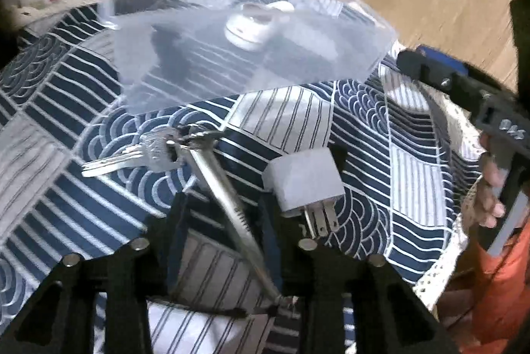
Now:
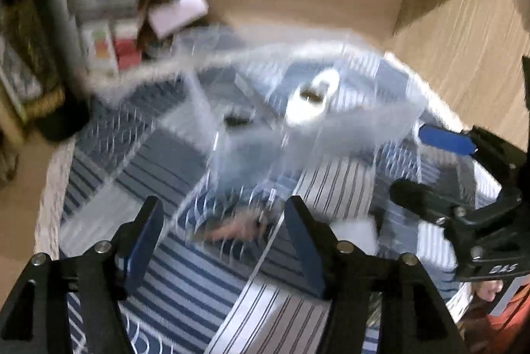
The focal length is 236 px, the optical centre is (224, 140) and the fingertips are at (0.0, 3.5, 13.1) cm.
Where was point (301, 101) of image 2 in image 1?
[243, 19]
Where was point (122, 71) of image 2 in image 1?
[54, 2]
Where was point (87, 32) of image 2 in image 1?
out of view
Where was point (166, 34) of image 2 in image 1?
out of view
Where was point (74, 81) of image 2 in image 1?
[4, 16]
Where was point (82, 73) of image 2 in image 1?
[13, 7]
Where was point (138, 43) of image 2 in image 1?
out of view
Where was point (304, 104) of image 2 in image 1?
[245, 22]
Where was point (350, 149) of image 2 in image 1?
[302, 80]
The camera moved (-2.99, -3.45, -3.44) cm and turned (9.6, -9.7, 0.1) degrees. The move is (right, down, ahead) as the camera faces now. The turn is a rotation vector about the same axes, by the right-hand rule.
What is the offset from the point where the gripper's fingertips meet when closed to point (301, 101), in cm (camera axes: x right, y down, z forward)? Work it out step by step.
In image 1: (243, 19)
Lens distortion: too large to triangulate
Depth by eye: about 21.7 cm
Right of the camera: about 7.5 cm
Down from the camera: about -3.8 cm
Offset = (right, down, depth) - fingertips = (7.5, -3.8, 21.7) - (0.0, 3.5, 13.1) = (7.5, -7.3, 8.6) cm
Would closing now pinch that exact spot? no
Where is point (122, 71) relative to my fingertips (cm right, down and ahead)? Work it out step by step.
In image 1: (54, 2)
Lens distortion: too large to triangulate
Depth by eye: about 25.9 cm
Right of the camera: about -12.3 cm
Down from the camera: about -8.3 cm
Offset = (right, down, depth) - fingertips = (-12.3, -8.3, 25.9) - (0.0, 3.5, 13.1) = (-12.3, -11.8, 12.8) cm
Would closing now pinch that exact spot? no
